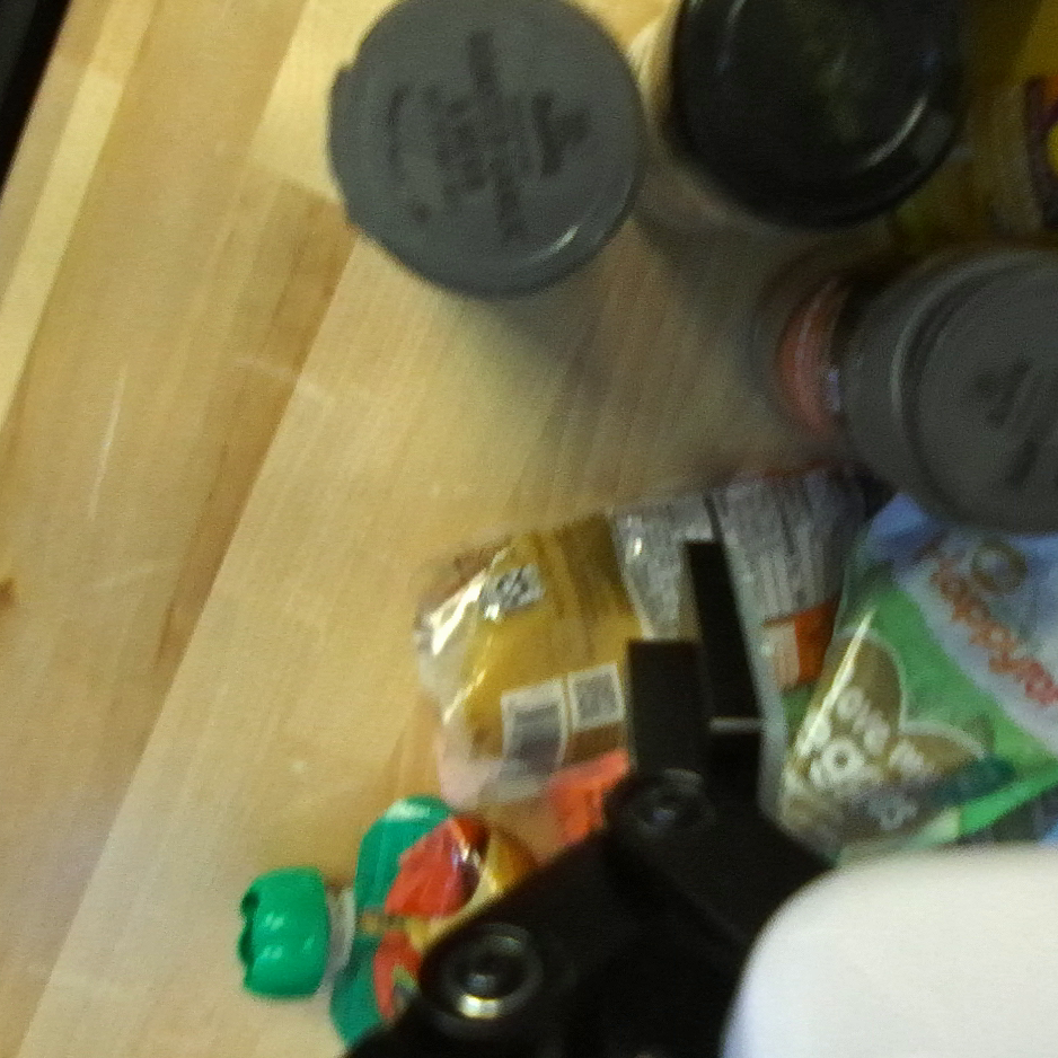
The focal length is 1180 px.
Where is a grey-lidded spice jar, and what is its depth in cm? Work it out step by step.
Pixel: (976, 364)
Edges: (968, 250), (973, 523)
Apparent span = √((973 - 968)² + (523 - 250)²) = 273 px
Actual span ≈ 4.1 cm
Depth = focal length × actual span / apparent span = 1180 × 4.1 / 273 = 17.7 cm
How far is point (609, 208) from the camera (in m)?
0.162
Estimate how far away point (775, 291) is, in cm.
27.8
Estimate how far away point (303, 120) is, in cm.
26.0
